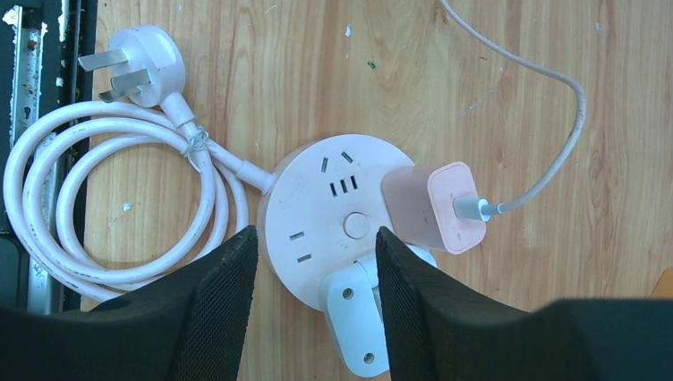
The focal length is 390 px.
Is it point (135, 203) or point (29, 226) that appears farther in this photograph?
point (135, 203)

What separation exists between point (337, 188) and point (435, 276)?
118 millimetres

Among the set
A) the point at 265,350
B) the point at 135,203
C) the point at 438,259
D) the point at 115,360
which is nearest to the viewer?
the point at 115,360

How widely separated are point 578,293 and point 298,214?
252mm

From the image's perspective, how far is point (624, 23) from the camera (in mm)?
319

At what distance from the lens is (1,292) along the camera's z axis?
0.587 ft

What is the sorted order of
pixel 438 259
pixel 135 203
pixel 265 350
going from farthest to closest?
pixel 438 259
pixel 265 350
pixel 135 203

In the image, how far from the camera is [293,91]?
0.228 metres

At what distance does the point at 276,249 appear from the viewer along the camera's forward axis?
198 mm

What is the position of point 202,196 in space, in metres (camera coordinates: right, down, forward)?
(-0.069, 0.003, 0.199)

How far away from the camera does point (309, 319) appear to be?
23.6 centimetres

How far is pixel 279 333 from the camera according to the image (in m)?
0.230

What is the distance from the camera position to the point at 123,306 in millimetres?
72

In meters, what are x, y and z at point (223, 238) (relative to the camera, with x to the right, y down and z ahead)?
(-0.063, 0.026, 0.212)

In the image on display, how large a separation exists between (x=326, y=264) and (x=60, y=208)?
0.443 feet

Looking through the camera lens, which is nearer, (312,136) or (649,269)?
(312,136)

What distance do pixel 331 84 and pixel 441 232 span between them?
0.374 feet

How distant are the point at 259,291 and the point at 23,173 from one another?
0.436 feet

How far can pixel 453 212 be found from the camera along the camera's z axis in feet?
0.599

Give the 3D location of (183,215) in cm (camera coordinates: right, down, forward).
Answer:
(-8.4, 1.4, 21.0)

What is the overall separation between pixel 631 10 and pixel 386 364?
1.150ft

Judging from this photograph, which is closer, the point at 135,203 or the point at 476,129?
the point at 135,203

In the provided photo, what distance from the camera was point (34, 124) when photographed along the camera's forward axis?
18.0cm
